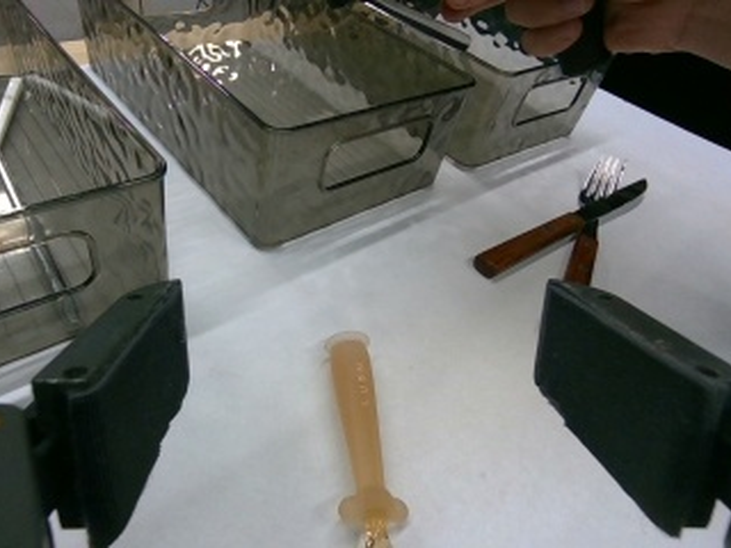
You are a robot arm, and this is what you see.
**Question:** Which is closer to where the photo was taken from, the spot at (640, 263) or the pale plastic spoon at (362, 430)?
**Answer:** pale plastic spoon at (362, 430)

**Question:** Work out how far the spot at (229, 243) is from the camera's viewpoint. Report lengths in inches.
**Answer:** 10.8

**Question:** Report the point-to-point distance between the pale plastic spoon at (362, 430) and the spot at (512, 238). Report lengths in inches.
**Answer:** 6.7

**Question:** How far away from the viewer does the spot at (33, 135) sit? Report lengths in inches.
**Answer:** 11.7

